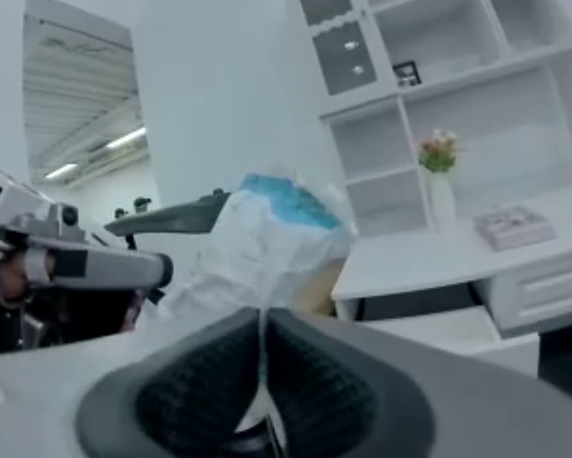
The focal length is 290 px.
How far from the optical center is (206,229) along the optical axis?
0.970m

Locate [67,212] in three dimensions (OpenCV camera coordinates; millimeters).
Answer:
(-201, -7, 227)

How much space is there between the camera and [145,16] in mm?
1479

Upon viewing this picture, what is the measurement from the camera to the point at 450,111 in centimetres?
107.3

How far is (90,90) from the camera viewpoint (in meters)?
2.539

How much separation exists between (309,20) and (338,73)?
0.257 meters

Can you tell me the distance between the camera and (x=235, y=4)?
1260mm

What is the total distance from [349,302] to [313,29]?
974 millimetres

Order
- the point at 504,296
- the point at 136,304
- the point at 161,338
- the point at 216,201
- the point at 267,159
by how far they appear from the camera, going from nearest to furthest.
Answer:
the point at 161,338 < the point at 136,304 < the point at 504,296 < the point at 216,201 < the point at 267,159

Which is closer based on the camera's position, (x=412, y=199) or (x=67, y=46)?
(x=412, y=199)

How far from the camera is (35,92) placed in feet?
7.060

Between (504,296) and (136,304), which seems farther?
(504,296)

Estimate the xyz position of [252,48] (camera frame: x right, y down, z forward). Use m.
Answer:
(-0.167, -0.931, 1.296)

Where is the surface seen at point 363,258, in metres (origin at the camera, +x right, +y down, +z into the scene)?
(0.258, 0.103, 0.974)

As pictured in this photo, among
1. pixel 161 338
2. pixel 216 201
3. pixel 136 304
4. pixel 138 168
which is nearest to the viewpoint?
pixel 161 338

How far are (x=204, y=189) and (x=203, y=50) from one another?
818 mm

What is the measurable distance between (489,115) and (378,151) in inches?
20.03

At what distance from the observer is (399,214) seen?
124.5 cm

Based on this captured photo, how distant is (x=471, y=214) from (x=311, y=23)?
1033 mm

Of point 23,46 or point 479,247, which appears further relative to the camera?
point 23,46

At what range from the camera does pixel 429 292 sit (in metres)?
0.956

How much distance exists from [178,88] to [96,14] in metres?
0.776

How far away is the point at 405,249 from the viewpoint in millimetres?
944
